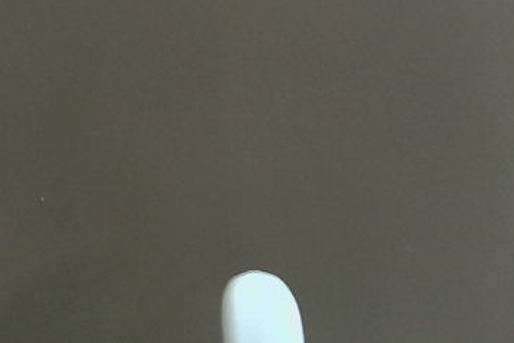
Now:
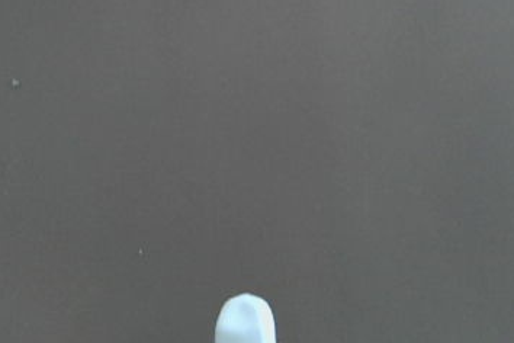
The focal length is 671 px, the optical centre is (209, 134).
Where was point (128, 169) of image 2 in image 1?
[37, 120]
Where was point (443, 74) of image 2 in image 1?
[331, 38]
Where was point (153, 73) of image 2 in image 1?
[63, 28]
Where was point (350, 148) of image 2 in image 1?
[243, 106]
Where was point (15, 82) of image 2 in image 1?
out of view
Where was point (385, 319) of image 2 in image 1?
[266, 263]
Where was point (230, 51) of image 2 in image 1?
[136, 9]
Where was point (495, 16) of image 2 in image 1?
out of view
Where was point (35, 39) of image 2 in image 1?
out of view
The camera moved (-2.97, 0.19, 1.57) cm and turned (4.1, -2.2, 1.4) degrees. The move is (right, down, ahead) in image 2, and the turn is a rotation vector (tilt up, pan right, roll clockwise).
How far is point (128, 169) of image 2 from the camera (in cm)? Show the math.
Match in image 1: (37, 120)
Lens distortion: small
With the camera's turn undone = (37, 120) rotated by (-4.1, 2.2, -1.4) degrees = (64, 172)
Disparity in x = 64 − 128 = -64 px
Pixels from centre = 64 − 209 = -145 px
Depth = (focal length × move right − pixels from centre × move ahead) ÷ disparity = (671 × (-2.97) − (-145) × 1.57) ÷ (-64) = (-1992.87 − (-227.65)) ÷ (-64) = -1765.22 ÷ (-64) = 27.6 cm
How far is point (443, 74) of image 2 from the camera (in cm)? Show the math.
Match in image 1: (331, 38)
Lens distortion: small
With the camera's turn undone = (331, 38) rotated by (-4.1, 2.2, -1.4) degrees = (355, 83)
Disparity in x = 355 − 443 = -88 px
Pixels from centre = 355 − 209 = 146 px
Depth = (focal length × move right − pixels from centre × move ahead) ÷ disparity = (671 × (-2.97) − 146 × 1.57) ÷ (-88) = (-1992.87 − 229.22) ÷ (-88) = -2222.09 ÷ (-88) = 25.3 cm
